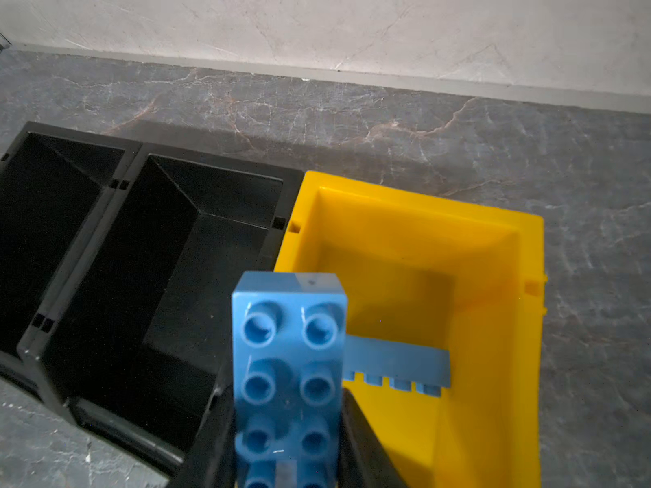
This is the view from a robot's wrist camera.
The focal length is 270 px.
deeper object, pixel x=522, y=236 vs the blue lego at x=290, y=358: pixel x=522, y=236
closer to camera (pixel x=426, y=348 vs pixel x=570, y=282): pixel x=426, y=348
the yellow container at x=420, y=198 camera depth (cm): 15.2
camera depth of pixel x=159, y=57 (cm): 34.2
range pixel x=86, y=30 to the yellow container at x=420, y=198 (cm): 51.6
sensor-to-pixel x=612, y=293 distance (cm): 21.0
